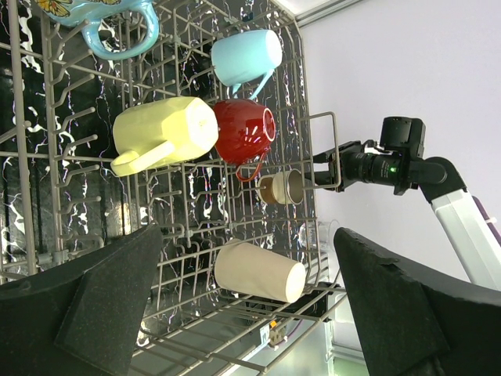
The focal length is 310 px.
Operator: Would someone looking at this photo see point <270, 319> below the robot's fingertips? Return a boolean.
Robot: True
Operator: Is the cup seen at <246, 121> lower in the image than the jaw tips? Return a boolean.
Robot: False
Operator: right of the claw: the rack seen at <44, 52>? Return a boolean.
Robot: False
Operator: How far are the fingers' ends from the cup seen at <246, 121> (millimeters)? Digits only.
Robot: 361
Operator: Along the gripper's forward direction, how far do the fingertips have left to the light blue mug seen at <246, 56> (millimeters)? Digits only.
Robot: 415
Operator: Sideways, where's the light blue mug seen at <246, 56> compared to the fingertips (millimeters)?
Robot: left by 10
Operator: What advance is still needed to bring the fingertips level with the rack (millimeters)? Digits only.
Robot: 270
